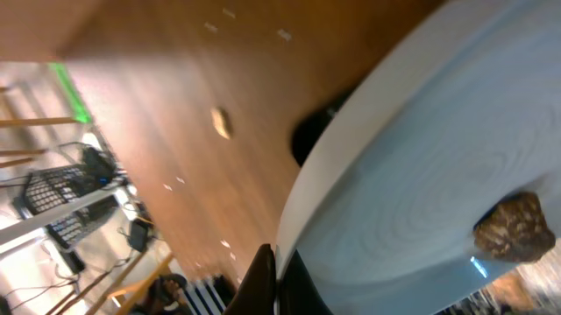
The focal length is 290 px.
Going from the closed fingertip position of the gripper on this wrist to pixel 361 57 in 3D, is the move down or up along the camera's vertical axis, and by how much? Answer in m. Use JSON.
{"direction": "up", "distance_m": 0.118}

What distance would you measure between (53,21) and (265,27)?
235mm

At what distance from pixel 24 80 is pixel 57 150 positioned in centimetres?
41.1

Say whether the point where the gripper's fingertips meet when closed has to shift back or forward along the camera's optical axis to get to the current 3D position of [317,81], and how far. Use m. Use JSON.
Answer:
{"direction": "forward", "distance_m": 0.161}

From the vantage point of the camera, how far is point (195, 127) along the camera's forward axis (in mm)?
315

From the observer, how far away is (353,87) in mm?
248

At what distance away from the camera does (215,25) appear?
10.77 inches

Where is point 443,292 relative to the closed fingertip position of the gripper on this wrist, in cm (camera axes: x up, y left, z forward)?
(-4.7, -9.8, 7.2)

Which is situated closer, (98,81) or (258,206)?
(258,206)

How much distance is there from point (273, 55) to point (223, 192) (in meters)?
0.161

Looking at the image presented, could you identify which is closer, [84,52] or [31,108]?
[84,52]

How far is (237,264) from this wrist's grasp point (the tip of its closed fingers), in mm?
280

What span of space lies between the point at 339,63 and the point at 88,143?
156.0 cm

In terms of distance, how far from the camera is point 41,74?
149.1 cm

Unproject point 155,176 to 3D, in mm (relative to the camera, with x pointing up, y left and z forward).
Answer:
(-23, 158, 358)

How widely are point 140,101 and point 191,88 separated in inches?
2.93

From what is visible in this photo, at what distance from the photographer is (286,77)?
26.5 centimetres

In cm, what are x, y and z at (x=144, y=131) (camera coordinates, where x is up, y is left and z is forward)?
(3.2, 16.5, 34.2)

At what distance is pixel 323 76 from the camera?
0.831 ft

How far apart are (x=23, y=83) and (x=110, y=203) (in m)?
0.827

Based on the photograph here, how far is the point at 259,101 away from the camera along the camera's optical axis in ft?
0.919

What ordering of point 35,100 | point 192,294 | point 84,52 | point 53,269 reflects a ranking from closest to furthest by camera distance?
point 84,52 → point 192,294 → point 35,100 → point 53,269

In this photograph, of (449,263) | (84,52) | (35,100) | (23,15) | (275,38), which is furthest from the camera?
(35,100)

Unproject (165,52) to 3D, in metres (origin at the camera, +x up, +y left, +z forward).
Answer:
(0.112, 0.123, 0.300)

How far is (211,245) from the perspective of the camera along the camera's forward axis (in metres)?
0.358

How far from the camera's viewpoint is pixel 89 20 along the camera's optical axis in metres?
0.321

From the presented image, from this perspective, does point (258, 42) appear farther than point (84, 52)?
No
